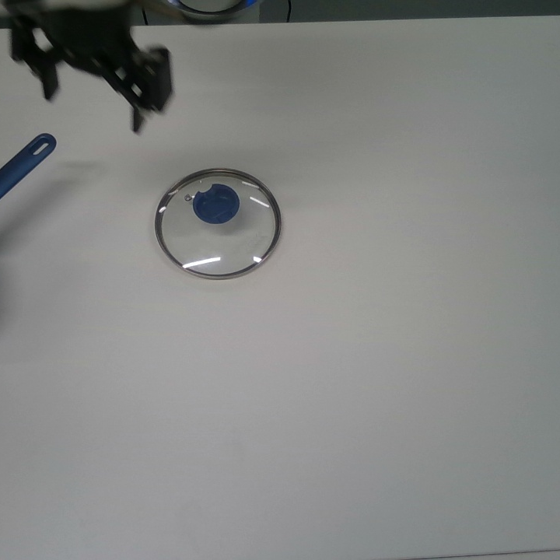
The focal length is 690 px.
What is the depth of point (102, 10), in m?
0.547
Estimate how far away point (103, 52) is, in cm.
60.8
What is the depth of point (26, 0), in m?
0.512
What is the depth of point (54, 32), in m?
0.567
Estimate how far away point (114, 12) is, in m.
0.558
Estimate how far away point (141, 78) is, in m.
0.650
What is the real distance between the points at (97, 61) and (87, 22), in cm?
5.8
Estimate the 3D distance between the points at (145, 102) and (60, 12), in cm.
12.5
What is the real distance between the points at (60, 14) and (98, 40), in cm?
3.6
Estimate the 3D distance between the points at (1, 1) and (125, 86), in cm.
14.6
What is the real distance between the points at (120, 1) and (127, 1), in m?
0.019
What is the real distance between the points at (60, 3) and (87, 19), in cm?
2.3
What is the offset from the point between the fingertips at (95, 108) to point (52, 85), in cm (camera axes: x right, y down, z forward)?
-4.0, -2.0, -1.0
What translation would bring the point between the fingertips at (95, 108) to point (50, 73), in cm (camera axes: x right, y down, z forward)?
-3.7, -2.8, -2.5
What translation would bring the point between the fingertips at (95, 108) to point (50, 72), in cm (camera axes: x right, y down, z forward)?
-3.7, -2.8, -2.6
